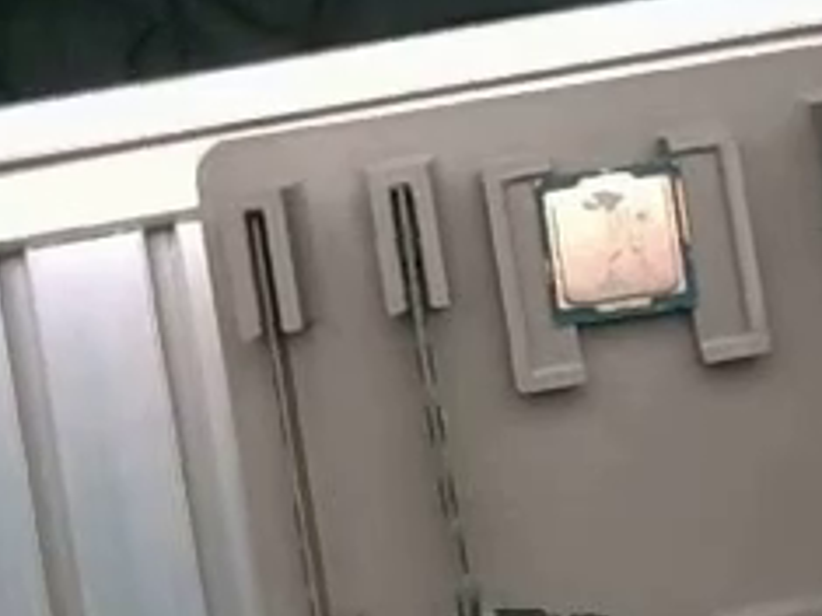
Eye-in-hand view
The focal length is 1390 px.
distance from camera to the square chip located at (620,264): 348 mm
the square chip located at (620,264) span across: 33 mm
